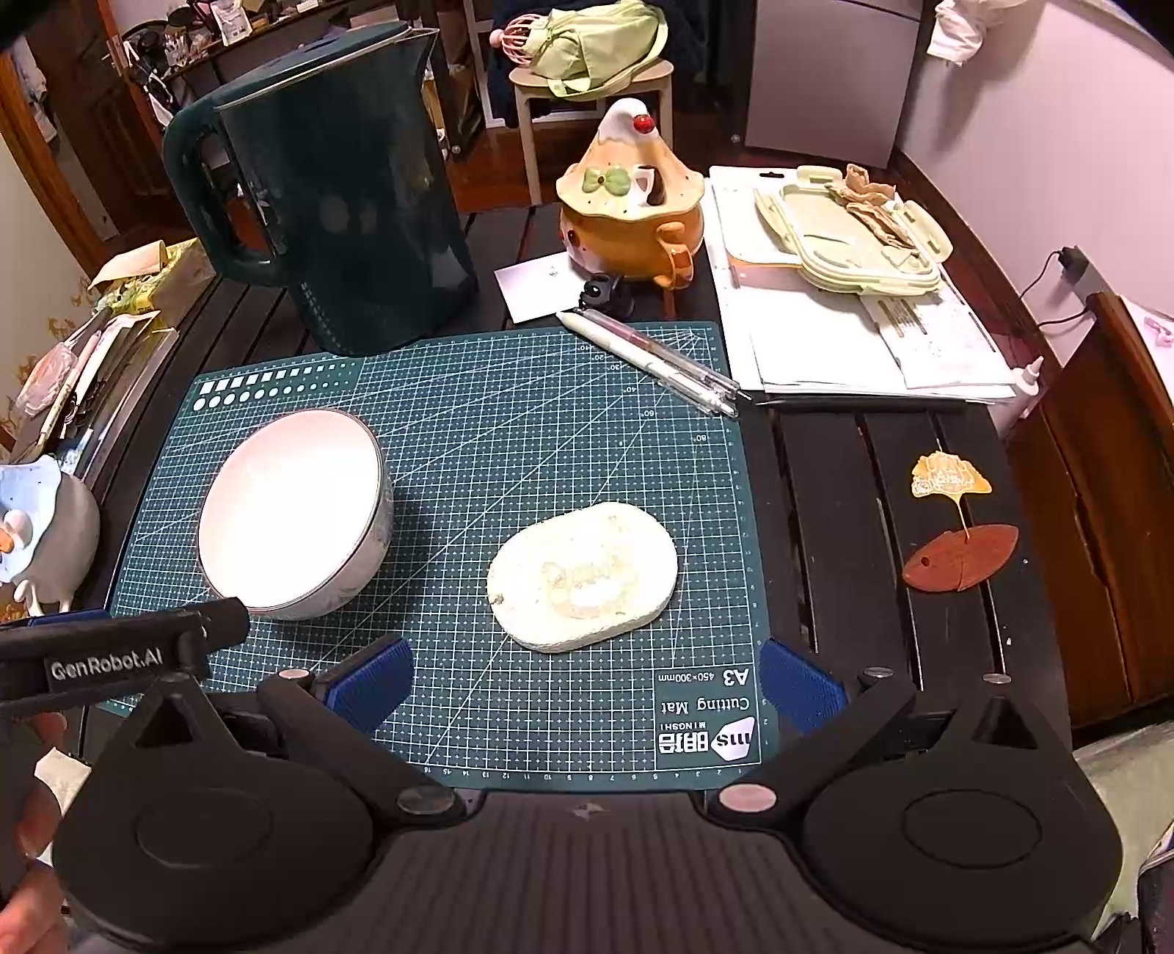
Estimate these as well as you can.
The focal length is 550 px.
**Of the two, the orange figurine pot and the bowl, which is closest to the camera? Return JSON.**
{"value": "bowl"}

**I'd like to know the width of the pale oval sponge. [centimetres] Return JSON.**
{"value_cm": 6.6}

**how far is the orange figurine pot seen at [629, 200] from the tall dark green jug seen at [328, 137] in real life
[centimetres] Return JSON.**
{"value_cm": 19.6}

